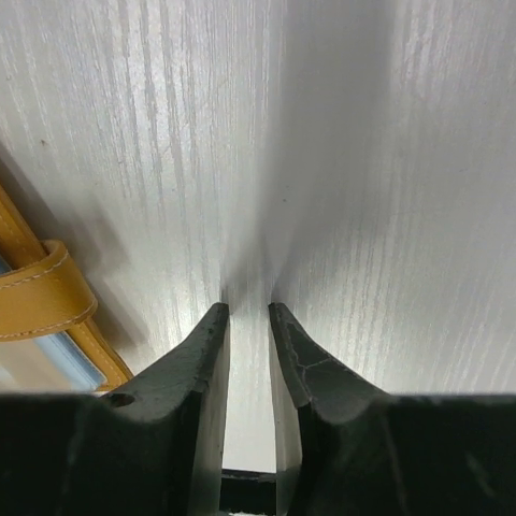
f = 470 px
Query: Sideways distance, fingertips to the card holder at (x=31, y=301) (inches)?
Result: 2.3 inches left
